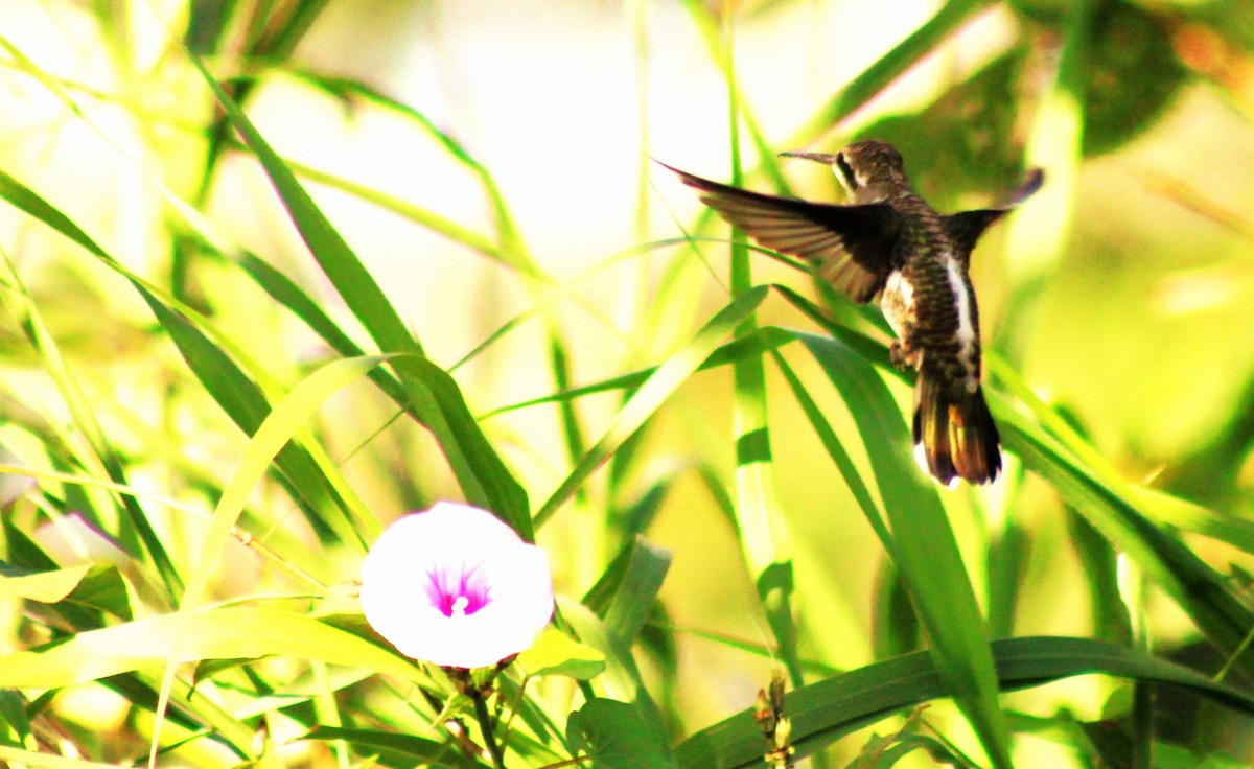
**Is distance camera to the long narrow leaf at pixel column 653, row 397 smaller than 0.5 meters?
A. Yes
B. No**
A. Yes

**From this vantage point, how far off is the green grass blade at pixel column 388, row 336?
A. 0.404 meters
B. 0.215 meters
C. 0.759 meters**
A. 0.404 meters

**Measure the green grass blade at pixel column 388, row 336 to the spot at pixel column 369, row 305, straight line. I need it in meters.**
0.009 meters

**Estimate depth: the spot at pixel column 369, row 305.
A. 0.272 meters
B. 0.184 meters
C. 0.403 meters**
C. 0.403 meters

